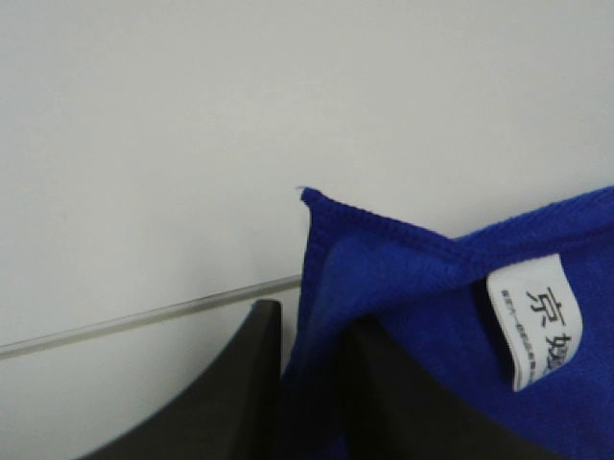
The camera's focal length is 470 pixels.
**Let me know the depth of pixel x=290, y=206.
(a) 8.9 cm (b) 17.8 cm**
b

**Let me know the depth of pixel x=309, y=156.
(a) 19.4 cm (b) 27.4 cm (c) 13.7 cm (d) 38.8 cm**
a

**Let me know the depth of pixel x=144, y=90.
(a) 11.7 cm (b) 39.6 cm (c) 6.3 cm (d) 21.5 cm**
d

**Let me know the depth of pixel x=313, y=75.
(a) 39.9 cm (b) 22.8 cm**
b

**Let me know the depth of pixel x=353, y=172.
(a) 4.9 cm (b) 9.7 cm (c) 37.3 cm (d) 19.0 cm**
d

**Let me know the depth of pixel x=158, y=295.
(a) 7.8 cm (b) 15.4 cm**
b

